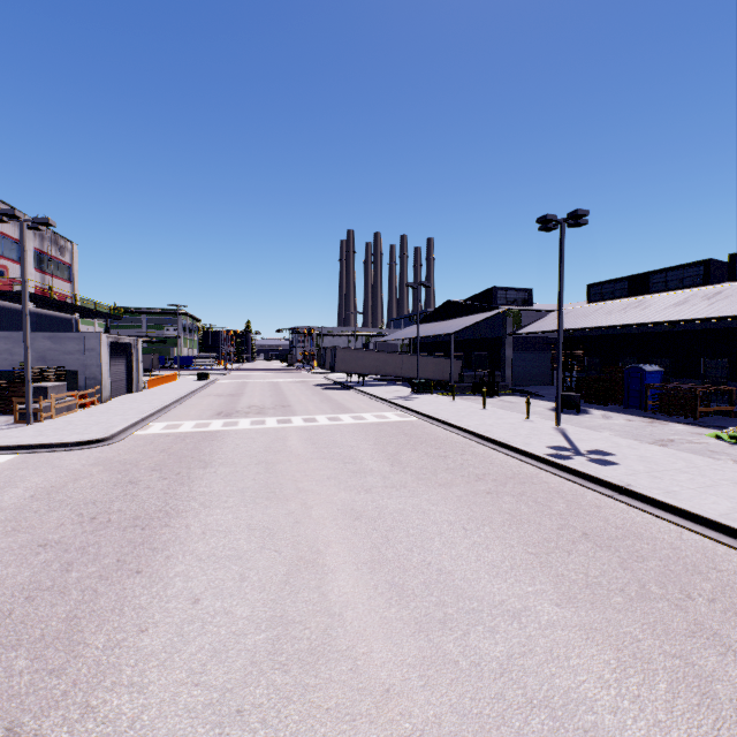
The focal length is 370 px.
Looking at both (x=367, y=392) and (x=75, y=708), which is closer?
(x=75, y=708)

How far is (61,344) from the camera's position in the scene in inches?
980

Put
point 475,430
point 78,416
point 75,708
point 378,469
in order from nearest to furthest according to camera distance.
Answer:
point 75,708, point 378,469, point 475,430, point 78,416

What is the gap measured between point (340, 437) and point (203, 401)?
55.9 feet

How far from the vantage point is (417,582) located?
19.9 feet

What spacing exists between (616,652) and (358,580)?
3.60 metres

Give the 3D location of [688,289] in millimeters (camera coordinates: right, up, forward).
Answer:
(23699, 5850, 27328)

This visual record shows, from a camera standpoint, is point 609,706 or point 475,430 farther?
point 475,430

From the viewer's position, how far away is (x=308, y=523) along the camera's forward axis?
8.16 m

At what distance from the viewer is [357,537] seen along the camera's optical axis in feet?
24.8

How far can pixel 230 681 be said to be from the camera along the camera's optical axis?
4.23 meters

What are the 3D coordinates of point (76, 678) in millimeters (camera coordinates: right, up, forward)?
(-3370, -3583, 4254)

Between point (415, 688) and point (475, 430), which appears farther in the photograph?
point (475, 430)

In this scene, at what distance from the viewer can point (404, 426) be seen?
19.0 m

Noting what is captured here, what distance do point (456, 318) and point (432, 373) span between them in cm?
734

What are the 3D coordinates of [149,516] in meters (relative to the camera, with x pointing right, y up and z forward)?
(-5.06, -3.41, 8.49)

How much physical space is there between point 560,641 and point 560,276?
16.4 meters

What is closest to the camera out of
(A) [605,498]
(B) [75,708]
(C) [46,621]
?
(B) [75,708]

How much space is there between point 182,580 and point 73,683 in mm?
1918

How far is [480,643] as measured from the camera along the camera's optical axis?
4.79 metres

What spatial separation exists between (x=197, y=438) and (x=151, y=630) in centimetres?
1229

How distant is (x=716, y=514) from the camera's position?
8.05m

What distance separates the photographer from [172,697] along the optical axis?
403 centimetres
